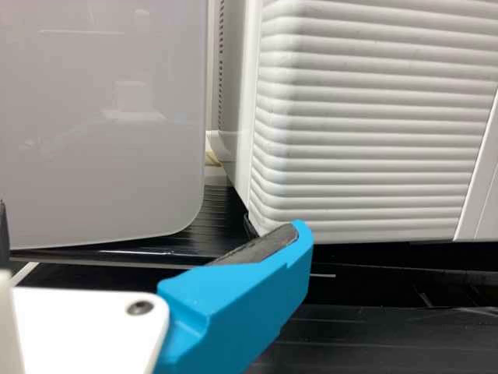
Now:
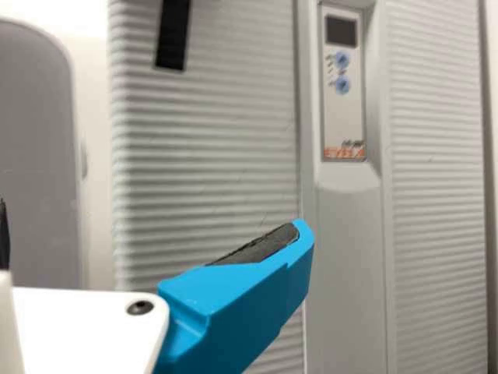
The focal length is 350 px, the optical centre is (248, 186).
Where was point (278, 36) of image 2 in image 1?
out of view
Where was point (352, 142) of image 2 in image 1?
out of view
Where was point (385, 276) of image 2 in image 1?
out of view
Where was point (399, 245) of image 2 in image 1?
out of view
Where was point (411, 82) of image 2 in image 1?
out of view
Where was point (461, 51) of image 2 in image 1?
out of view
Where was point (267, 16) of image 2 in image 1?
out of view
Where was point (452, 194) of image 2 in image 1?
out of view
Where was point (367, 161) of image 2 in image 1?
out of view
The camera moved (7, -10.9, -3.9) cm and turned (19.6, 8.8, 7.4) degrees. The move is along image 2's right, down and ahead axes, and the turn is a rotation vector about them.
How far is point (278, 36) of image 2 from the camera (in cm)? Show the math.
Match in image 1: out of view, so can't triangulate
Estimated depth ≈ 18.7 cm
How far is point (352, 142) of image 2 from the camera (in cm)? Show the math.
Match in image 1: out of view, so can't triangulate
Estimated depth ≈ 19.9 cm
